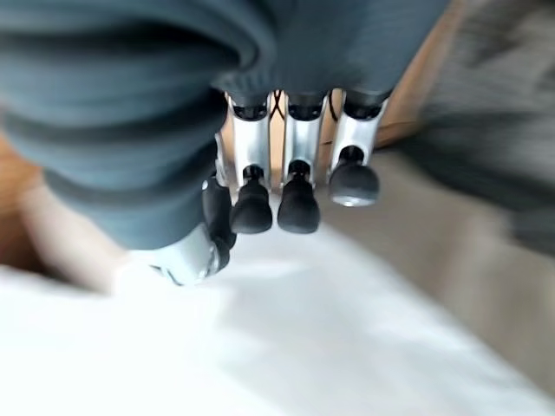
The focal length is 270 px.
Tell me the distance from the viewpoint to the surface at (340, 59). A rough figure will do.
About 3 inches

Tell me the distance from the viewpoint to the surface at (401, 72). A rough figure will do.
About 3 inches

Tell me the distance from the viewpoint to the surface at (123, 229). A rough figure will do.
About 3 inches

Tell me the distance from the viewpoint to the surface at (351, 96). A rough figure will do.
About 4 inches

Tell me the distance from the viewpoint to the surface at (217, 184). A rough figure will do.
About 5 inches

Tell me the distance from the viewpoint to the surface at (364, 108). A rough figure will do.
About 4 inches

